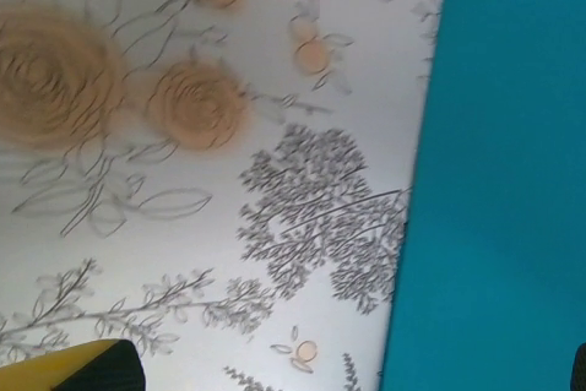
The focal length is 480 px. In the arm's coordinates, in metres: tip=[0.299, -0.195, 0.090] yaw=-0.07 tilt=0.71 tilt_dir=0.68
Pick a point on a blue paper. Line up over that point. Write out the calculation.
Blue paper: at (570, 183)
Where the gripper would land: (252, 293)
Gap right in the picture ≈ 0.081 m
Gap up in the picture ≈ 0.035 m
Picture right, in the arm's axes = (cos(yaw), sin(yaw)) = (cos(-0.07), sin(-0.07)) = (0.998, -0.070)
Picture up, in the arm's axes = (-sin(yaw), cos(yaw)) = (0.070, 0.998)
Move = gap right × picture right + gap up × picture up = 0.081 × (0.998, -0.070) + 0.035 × (0.070, 0.998) = (0.083, 0.029) m
New position = tip + move = (0.299, -0.195) + (0.083, 0.029) = (0.382, -0.166) m
Distance to move = √(0.083² + 0.029²) = 0.088 m
Lined up before moving (within 0.02 m)? 0.088 ≥ 0.02, so no
